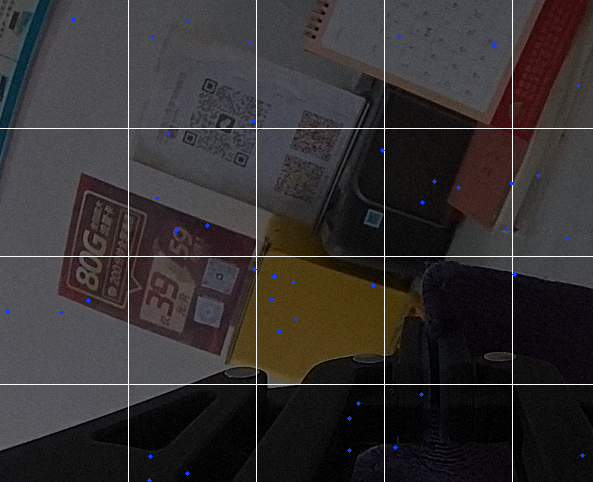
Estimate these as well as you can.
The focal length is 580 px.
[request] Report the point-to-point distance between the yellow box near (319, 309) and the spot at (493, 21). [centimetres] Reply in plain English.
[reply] Best guess: 45.9 centimeters.
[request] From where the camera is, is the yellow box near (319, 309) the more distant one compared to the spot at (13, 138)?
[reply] No.
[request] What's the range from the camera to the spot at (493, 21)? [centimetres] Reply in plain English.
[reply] The depth is 50.2 centimeters.
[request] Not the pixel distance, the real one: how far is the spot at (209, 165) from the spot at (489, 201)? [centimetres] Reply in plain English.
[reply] Straight line: 41.3 centimeters.
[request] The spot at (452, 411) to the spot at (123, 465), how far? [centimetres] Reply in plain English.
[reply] Straight line: 5.4 centimeters.
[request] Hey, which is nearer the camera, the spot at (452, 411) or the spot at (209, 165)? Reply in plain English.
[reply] the spot at (452, 411)
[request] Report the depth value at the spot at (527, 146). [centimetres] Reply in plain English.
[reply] Roughly 52.8 centimeters from the viewpoint.
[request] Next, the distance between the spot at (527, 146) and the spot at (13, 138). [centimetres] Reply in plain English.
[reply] It comes to 90.3 centimeters.
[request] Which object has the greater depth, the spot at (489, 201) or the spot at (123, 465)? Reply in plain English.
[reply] I think the spot at (489, 201).
